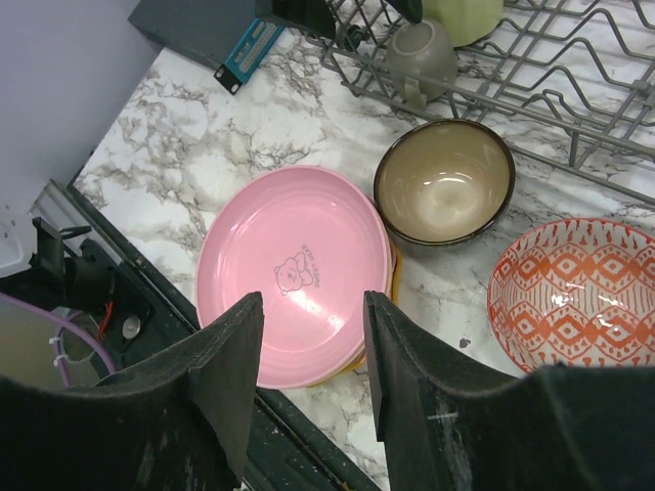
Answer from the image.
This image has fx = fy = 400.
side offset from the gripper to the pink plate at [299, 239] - left by 2.3 centimetres
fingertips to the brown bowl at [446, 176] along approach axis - 20.8 centimetres
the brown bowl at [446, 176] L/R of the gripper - right
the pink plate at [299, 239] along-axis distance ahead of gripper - 17.1 centimetres
